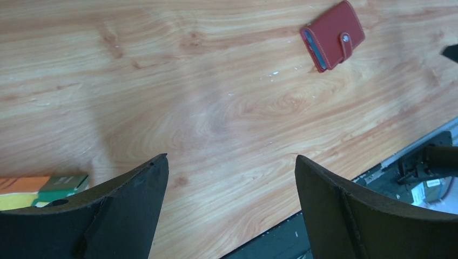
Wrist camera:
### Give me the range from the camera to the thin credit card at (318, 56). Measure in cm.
35.2

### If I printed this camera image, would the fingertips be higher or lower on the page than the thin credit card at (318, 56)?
lower

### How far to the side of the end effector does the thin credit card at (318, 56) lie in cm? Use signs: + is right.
13.0

